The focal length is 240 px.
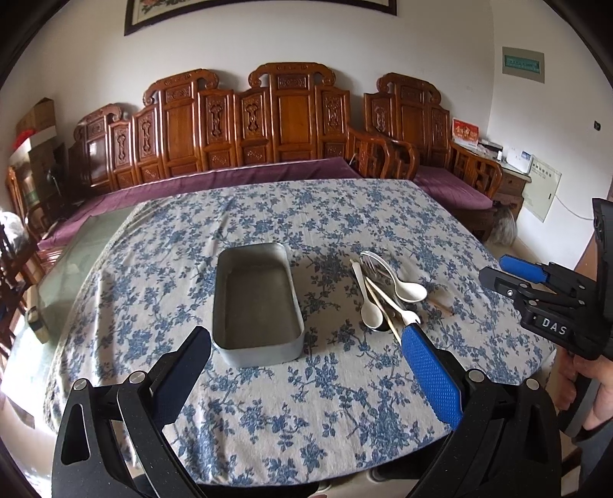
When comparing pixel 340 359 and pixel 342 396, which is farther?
pixel 340 359

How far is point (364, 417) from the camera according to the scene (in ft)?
0.799

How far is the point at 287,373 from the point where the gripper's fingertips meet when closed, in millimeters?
204

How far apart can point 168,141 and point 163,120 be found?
0.145 meters

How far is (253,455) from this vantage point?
7.97 inches

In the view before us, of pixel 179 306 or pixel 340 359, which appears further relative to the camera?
pixel 179 306

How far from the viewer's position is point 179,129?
1.124 metres

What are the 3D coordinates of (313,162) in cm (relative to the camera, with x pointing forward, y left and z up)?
(126.7, -4.4, 56.2)

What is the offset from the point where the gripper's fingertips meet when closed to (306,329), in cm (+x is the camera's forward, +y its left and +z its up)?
(22.0, 0.0, -7.0)

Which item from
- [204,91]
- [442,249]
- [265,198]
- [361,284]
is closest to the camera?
[361,284]

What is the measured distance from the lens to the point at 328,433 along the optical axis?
22.9 cm

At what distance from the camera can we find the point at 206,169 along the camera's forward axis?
4.168 ft

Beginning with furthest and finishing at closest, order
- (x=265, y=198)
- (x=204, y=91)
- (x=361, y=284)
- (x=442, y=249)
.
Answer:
(x=204, y=91)
(x=265, y=198)
(x=442, y=249)
(x=361, y=284)

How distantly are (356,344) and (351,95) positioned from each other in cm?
148.7

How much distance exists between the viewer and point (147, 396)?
6.0cm

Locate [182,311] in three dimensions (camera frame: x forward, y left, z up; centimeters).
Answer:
(36.6, 21.7, -8.8)

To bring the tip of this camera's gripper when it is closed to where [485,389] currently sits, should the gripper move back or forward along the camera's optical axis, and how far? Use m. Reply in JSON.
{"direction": "back", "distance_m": 0.074}

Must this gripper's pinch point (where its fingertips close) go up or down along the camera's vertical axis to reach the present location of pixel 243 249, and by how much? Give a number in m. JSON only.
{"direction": "up", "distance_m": 0.055}

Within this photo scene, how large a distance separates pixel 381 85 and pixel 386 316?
1508mm

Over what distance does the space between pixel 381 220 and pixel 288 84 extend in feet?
3.634

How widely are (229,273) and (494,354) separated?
1.679 ft

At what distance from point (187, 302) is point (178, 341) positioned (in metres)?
0.082

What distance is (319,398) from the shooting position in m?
0.266

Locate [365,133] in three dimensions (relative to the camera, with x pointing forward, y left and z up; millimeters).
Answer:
(1107, -320, 684)

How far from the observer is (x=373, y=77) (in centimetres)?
114.5

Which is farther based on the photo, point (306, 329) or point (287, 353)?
point (306, 329)

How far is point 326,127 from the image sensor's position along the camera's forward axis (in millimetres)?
1268
